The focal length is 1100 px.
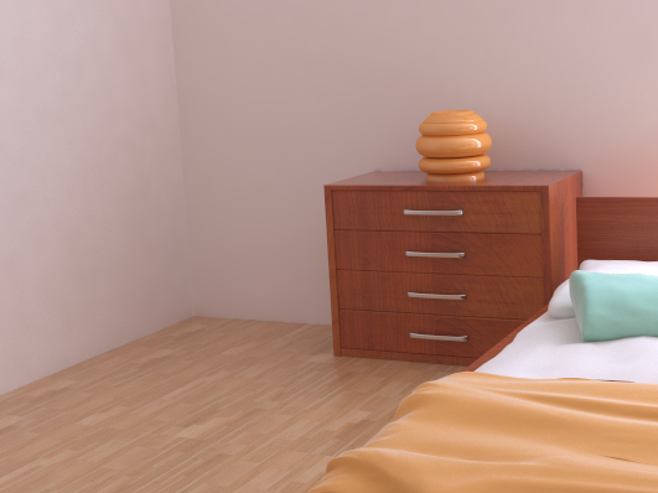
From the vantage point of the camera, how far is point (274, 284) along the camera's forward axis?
4523 millimetres

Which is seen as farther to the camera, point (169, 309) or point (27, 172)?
point (169, 309)

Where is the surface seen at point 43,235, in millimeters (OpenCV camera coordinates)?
(-1007, -38, 3899)

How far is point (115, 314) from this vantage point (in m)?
4.27

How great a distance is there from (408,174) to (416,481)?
7.44ft

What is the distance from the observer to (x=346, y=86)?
422 cm

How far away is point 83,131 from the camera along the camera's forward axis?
4066mm

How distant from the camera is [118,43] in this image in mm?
4227

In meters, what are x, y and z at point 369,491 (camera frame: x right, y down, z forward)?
(0.07, 0.43, 1.95)

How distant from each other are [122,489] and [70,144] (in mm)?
1587

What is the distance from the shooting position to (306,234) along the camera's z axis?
441 centimetres

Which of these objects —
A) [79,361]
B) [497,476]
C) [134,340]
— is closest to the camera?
[497,476]

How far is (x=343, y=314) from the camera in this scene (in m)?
3.93

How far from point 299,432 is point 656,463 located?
1415 millimetres

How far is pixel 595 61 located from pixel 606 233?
0.62 m

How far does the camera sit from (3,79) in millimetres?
3696

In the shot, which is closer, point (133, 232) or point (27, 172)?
point (27, 172)

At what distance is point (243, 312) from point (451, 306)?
1180 mm

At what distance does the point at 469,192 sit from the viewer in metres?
3.63

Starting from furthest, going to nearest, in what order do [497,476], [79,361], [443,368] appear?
[79,361] → [443,368] → [497,476]

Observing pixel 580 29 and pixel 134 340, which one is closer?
pixel 580 29

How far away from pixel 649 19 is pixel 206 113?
5.99 feet

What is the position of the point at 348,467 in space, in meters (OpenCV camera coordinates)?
(0.04, 0.41, 2.03)
